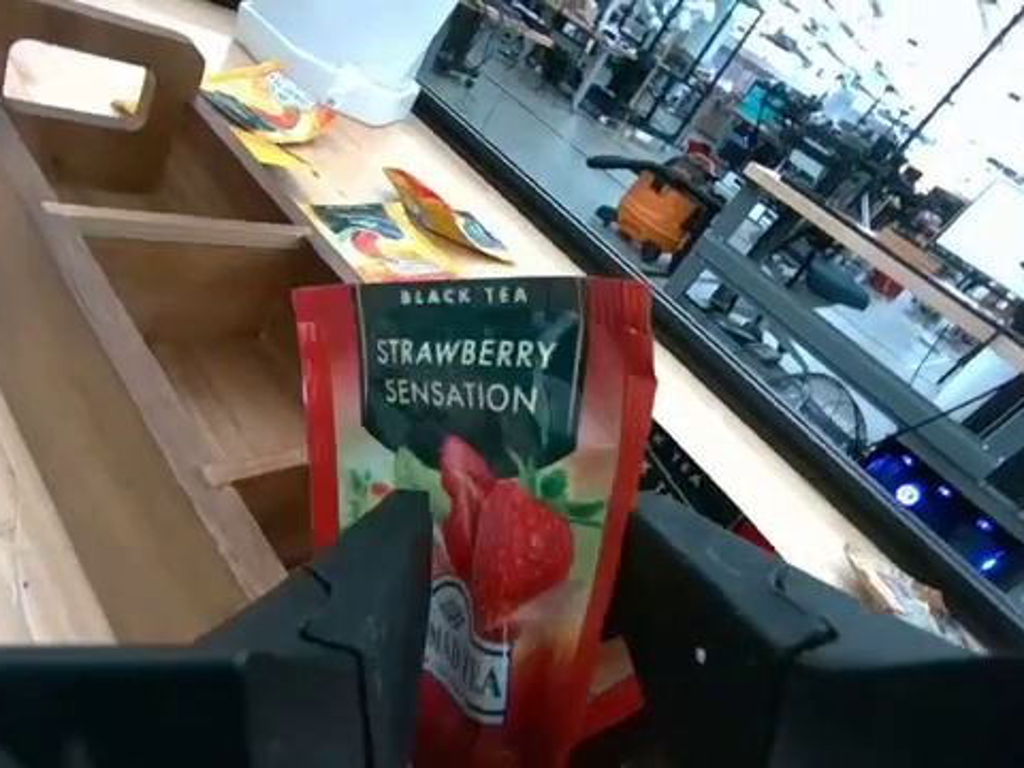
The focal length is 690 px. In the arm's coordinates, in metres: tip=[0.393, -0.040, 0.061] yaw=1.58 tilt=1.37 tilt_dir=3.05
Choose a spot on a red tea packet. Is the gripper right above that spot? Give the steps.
Red tea packet: at (481, 376)
Going straight down, the gripper lands at: (352, 733)
Gap right in the image ≈ -0.018 m (as if seen from straight overhead; perspective puts the point's pixel right of the landing spot)
Gap up in the image ≈ -0.004 m
Image right, in the arm's axes = (cos(yaw), sin(yaw)) = (cos(1.58), sin(1.58)) = (-0.009, 1.000)
Image up, in the arm's axes = (-sin(yaw), cos(yaw)) = (-1.000, -0.009)
Move = gap right × image right + gap up × image up = -0.018 × (-0.009, 1.000) + (-0.004) × (-1.000, -0.009) = (0.004, -0.018) m
Goal = tip + move = (0.393, -0.040) + (0.004, -0.018) = (0.397, -0.058) m
Length of the move = √(0.004² + (-0.018)²) = 0.018 m
Lined up (within 0.02 m)? 0.018 < 0.02, so yes
